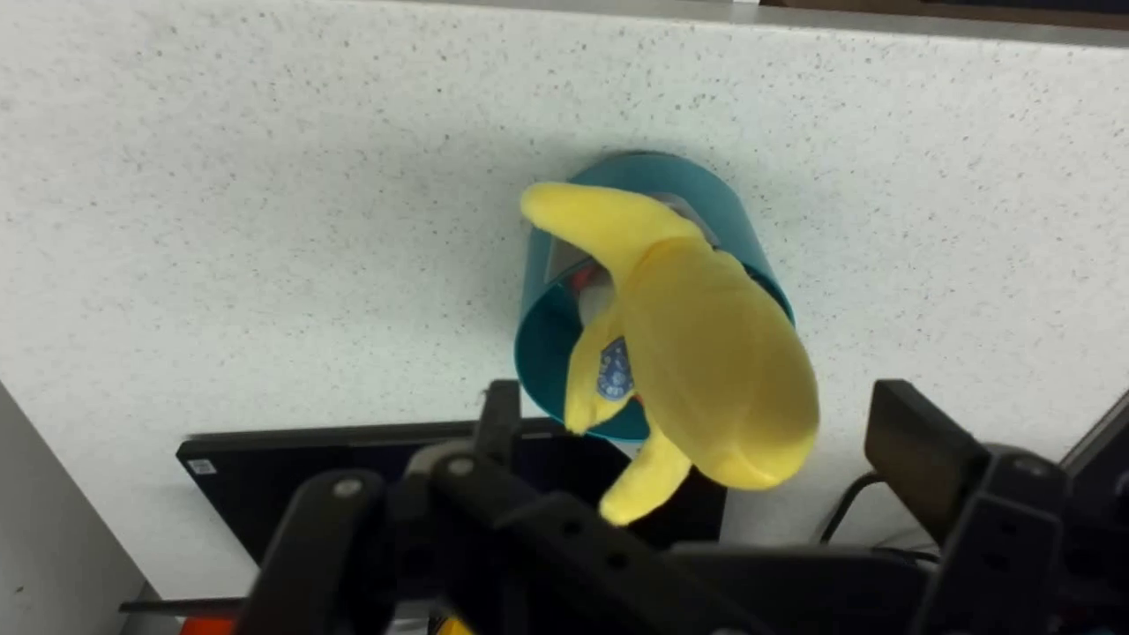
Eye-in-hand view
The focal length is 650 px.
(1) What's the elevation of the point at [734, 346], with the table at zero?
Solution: 14.4 centimetres
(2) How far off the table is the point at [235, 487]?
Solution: 1.7 centimetres
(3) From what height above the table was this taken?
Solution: 26.8 centimetres
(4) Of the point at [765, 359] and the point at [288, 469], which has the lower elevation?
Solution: the point at [288, 469]
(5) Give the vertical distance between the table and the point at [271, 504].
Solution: 1.6 centimetres
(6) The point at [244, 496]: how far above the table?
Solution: 1.7 centimetres
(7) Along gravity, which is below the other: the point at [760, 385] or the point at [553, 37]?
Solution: the point at [553, 37]
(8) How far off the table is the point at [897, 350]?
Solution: 0.0 centimetres
